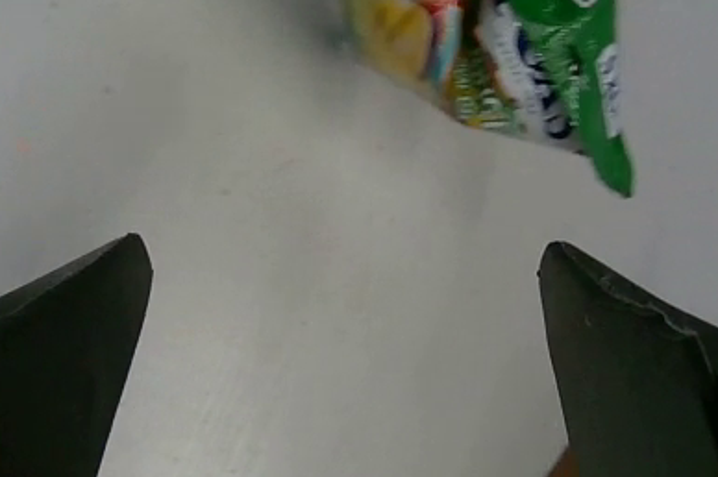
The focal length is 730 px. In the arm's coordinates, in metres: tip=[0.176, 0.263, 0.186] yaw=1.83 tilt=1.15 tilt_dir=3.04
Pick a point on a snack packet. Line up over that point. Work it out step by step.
Snack packet: pixel (496, 32)
Spot straight below the gripper: (84, 261)
Error right in the image: about 0.104 m
Error up in the image: about 0.084 m
Image right, in the arm's axes = (cos(yaw), sin(yaw)) = (cos(1.83), sin(1.83)) = (-0.256, 0.967)
Image up, in the arm's axes = (-sin(yaw), cos(yaw)) = (-0.967, -0.256)
Move = error right * image right + error up * image up = 0.104 * (-0.256, 0.967) + 0.084 * (-0.967, -0.256) = (-0.108, 0.079) m
New position = tip + move = (0.176, 0.263) + (-0.108, 0.079) = (0.068, 0.342) m
Distance to move = sqrt((-0.108)^2 + 0.079^2) = 0.134 m
Already lined up (within 0.02 m)? 0.134 >= 0.02, so no
